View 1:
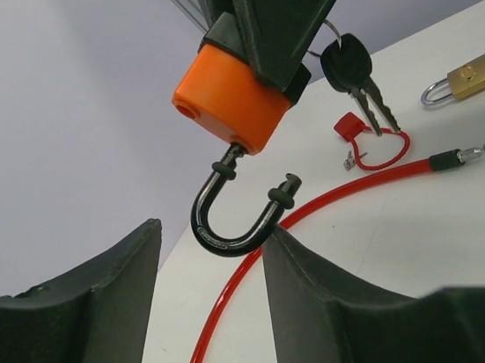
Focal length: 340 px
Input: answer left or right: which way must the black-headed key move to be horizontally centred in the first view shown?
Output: Left.
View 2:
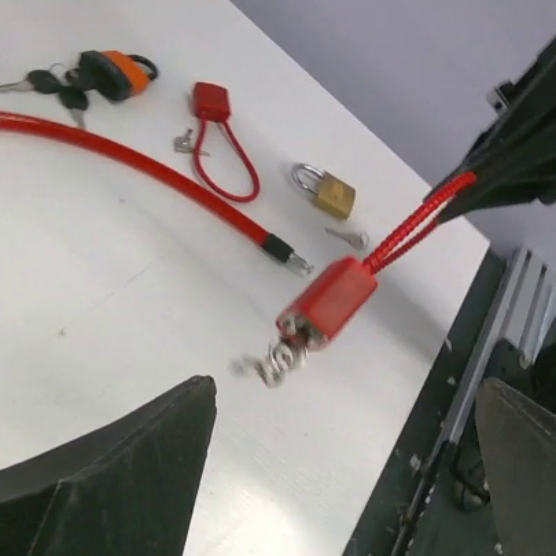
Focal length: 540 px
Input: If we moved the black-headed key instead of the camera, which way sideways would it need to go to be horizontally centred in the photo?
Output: Right.
